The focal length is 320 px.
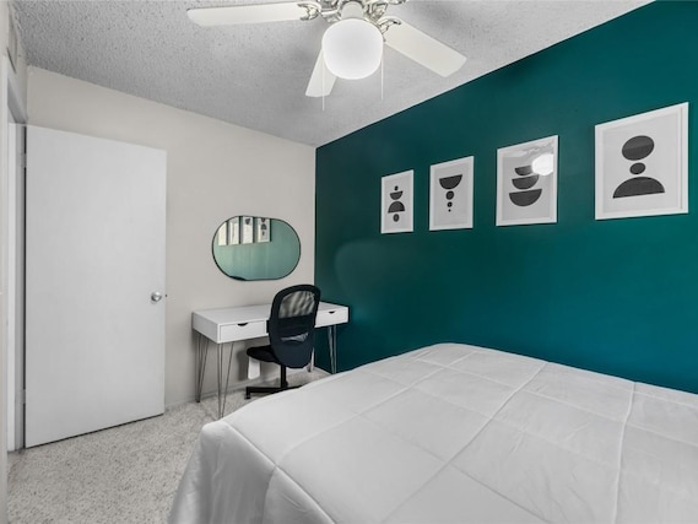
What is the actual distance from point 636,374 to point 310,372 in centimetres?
260

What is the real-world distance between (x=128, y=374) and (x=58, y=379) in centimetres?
38

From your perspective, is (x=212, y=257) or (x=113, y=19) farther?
(x=212, y=257)

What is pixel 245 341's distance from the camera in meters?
3.05

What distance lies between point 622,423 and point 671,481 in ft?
1.01

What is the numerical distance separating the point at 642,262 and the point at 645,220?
20 centimetres

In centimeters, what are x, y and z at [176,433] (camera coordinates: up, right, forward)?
(-118, -119, 223)

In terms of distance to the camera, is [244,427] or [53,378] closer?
[244,427]

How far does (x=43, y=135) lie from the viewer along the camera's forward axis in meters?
2.03

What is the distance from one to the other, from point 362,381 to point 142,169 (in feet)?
7.16

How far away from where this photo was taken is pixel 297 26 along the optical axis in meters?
1.70

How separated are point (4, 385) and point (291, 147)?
2770 millimetres

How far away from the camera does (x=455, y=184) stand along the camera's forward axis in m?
2.30

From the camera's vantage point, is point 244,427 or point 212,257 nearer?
point 244,427

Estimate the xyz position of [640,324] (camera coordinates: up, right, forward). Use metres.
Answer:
(-0.30, 1.41, 1.55)

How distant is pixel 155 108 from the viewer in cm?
257

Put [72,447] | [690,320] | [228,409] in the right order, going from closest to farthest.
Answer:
[690,320]
[72,447]
[228,409]

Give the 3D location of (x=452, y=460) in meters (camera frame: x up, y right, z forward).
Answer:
(-0.53, 0.28, 0.86)

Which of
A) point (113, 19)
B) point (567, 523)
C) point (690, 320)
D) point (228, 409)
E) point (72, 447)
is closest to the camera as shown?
point (567, 523)

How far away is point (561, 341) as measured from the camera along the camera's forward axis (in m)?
1.80

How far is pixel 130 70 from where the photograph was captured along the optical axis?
215 cm

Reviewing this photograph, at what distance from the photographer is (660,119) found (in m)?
1.48

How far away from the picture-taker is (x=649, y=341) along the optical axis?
1.52 meters
